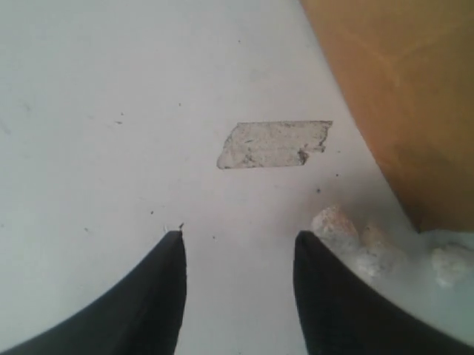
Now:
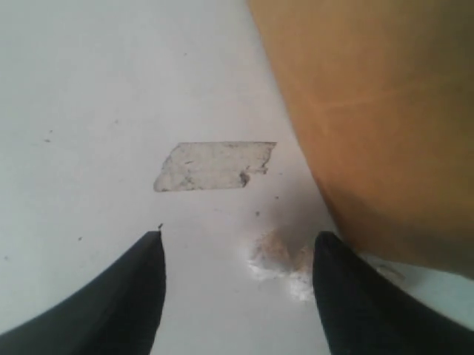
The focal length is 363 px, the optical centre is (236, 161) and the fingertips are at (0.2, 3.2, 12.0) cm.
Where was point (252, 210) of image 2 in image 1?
[312, 187]
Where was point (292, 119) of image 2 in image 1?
[346, 99]
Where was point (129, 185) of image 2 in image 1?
[194, 163]
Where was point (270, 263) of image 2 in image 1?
[337, 236]
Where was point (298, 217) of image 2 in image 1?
[360, 194]
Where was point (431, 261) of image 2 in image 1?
out of view
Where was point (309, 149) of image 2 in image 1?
[367, 125]
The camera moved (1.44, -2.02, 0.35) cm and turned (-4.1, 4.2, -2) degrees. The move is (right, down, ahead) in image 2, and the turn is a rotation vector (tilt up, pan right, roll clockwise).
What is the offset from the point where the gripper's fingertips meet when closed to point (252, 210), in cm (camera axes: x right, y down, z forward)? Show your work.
In image 1: (312, 187)
Lens distortion: small
Corrected for the turn = (312, 187) rotated by (4.1, -4.2, 2) degrees = (284, 163)
Shift in y = 163 − 210 = -47 px
Pixels from centre = 163 − 161 = 2 px
Depth = (focal length × move down − pixels from centre × move ahead) / shift = (363 × (-2.02) − 2 × 0.35) / (-47) = (-733.26 − 0.7) / (-47) = -733.96 / (-47) = 15.6 cm
Right of the camera = (x − centre x) × depth / focal length = (252 − 236) × 15.6 / 363 = 0.7 cm
Down from the camera = (y − centre y) × depth / focal length = (210 − 161) × 15.6 / 363 = 2.1 cm
From the fingertips = (right, down, depth) − fingertips = (0.7, 2.1, 15.6) − (0.2, 3.2, 12.0) = (0.5, -1.1, 3.6) cm
Between the fingers? no
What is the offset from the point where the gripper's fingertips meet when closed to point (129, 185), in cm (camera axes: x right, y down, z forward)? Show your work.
In image 1: (194, 163)
Lens distortion: small
Corrected for the turn = (194, 163) rotated by (4.1, -4.2, 2) degrees = (167, 135)
Shift in y = 135 − 185 = -50 px
Pixels from centre = 135 − 161 = -26 px
Depth = (focal length × move down − pixels from centre × move ahead) / shift = (363 × (-2.02) − (-26) × 0.35) / (-50) = (-733.26 − (-9.1)) / (-50) = -724.16 / (-50) = 14.5 cm
Right of the camera = (x − centre x) × depth / focal length = (129 − 236) × 14.5 / 363 = -4.3 cm
Down from the camera = (y − centre y) × depth / focal length = (185 − 161) × 14.5 / 363 = 1.0 cm
From the fingertips = (right, down, depth) − fingertips = (-4.3, 1.0, 14.5) − (0.2, 3.2, 12.0) = (-4.5, -2.2, 2.5) cm
Between the fingers? no
